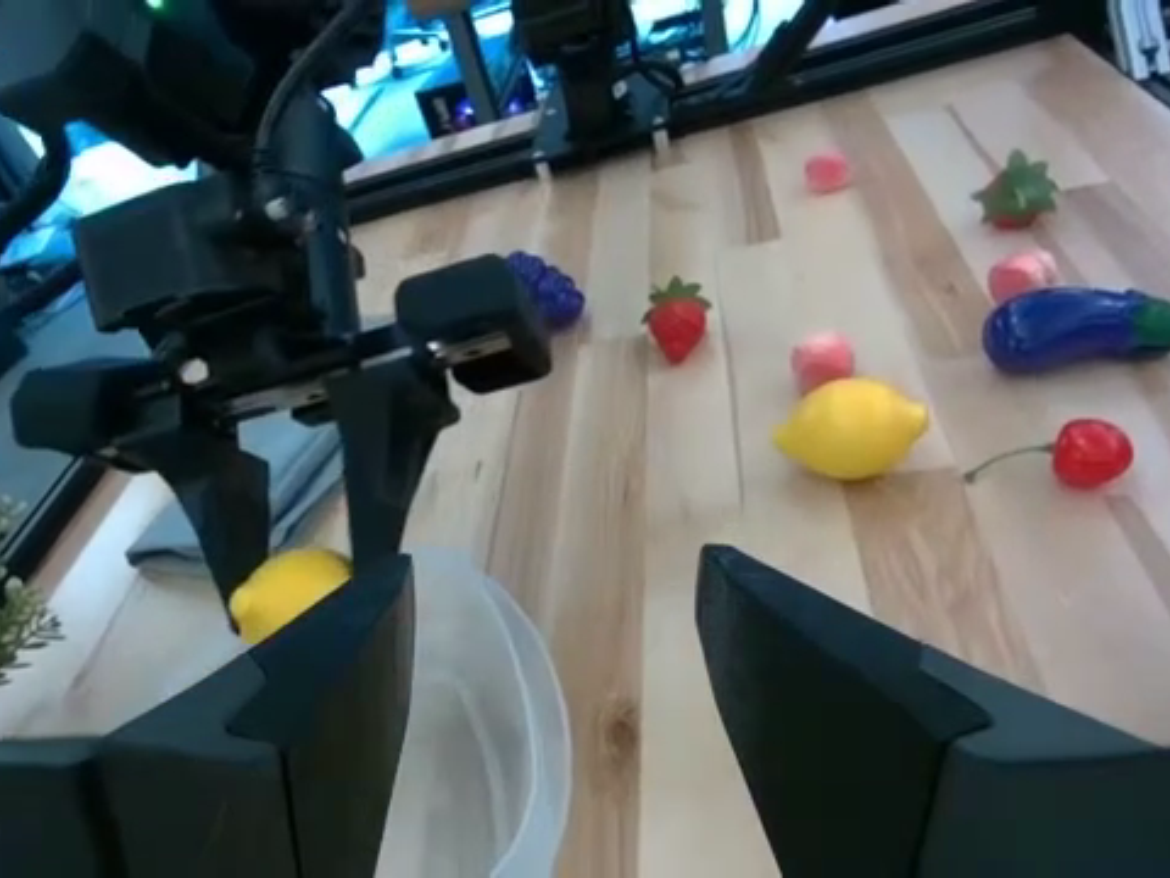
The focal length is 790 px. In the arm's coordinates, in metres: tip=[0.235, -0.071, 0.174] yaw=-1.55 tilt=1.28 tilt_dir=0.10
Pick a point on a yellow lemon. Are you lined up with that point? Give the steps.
Yellow lemon: pixel (293, 581)
Going straight down, the gripper lands: below the image
Gap right in the image ≈ -0.096 m
Gap up in the image ≈ 0.102 m
Image right, in the arm's axes = (cos(yaw), sin(yaw)) = (cos(-1.55), sin(-1.55)) = (0.021, -1.000)
Image up, in the arm's axes = (-sin(yaw), cos(yaw)) = (1.000, 0.021)
Move = gap right · image right + gap up · image up = -0.096 · (0.021, -1.000) + 0.102 · (1.000, 0.021) = (0.100, 0.098) m
Goal = tip + move = (0.235, -0.071) + (0.100, 0.098) = (0.335, 0.027) m
Distance to move = √(0.100² + 0.098²) = 0.140 m
Lined up (within 0.02 m)? 0.140 ≥ 0.02, so no
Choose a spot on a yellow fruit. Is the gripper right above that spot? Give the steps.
Yellow fruit: pixel (851, 430)
Going straight down, the gripper lands: below the image
Gap right in the image ≈ 0.111 m
Gap up in the image ≈ 0.193 m
Image right, in the arm's axes = (cos(yaw), sin(yaw)) = (cos(-1.55), sin(-1.55)) = (0.021, -1.000)
Image up, in the arm's axes = (-sin(yaw), cos(yaw)) = (1.000, 0.021)
Move = gap right · image right + gap up · image up = 0.111 · (0.021, -1.000) + 0.193 · (1.000, 0.021) = (0.195, -0.107) m
Goal = tip + move = (0.235, -0.071) + (0.195, -0.107) = (0.430, -0.178) m
Distance to move = √(0.195² + (-0.107)²) = 0.222 m
Lined up (within 0.02 m)? 0.222 ≥ 0.02, so no
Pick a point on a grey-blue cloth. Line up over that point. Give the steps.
Grey-blue cloth: pixel (301, 449)
Going straight down, the gripper lands: below the image
Gap right in the image ≈ -0.170 m
Gap up in the image ≈ 0.305 m
Image right, in the arm's axes = (cos(yaw), sin(yaw)) = (cos(-1.55), sin(-1.55)) = (0.021, -1.000)
Image up, in the arm's axes = (-sin(yaw), cos(yaw)) = (1.000, 0.021)
Move = gap right · image right + gap up · image up = -0.170 · (0.021, -1.000) + 0.305 · (1.000, 0.021) = (0.301, 0.176) m
Goal = tip + move = (0.235, -0.071) + (0.301, 0.176) = (0.536, 0.105) m
Distance to move = √(0.301² + 0.176²) = 0.349 m
Already lined up (within 0.02 m)? 0.349 ≥ 0.02, so no
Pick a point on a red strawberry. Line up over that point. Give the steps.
Red strawberry: pixel (678, 308)
Going straight down, the gripper lands: below the image
Gap right in the image ≈ 0.066 m
Gap up in the image ≈ 0.329 m
Image right, in the arm's axes = (cos(yaw), sin(yaw)) = (cos(-1.55), sin(-1.55)) = (0.021, -1.000)
Image up, in the arm's axes = (-sin(yaw), cos(yaw)) = (1.000, 0.021)
Move = gap right · image right + gap up · image up = 0.066 · (0.021, -1.000) + 0.329 · (1.000, 0.021) = (0.330, -0.059) m
Goal = tip + move = (0.235, -0.071) + (0.330, -0.059) = (0.565, -0.130) m
Distance to move = √(0.330² + (-0.059)²) = 0.335 m
Already lined up (within 0.02 m)? 0.335 ≥ 0.02, so no
